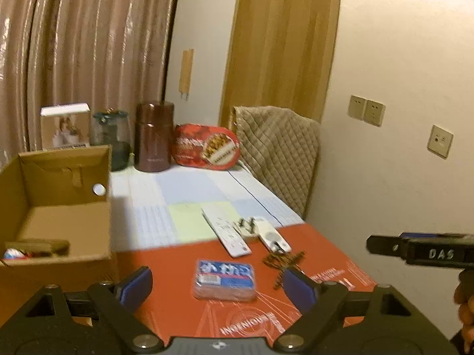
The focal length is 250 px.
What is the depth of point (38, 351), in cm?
4.5
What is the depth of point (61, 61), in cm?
103.8
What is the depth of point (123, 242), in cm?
41.0
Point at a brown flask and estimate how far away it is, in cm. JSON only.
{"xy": [154, 133], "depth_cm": 63.2}
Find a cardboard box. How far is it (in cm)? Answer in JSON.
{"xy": [65, 124], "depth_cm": 50.8}
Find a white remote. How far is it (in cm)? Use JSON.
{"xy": [232, 241], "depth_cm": 44.1}
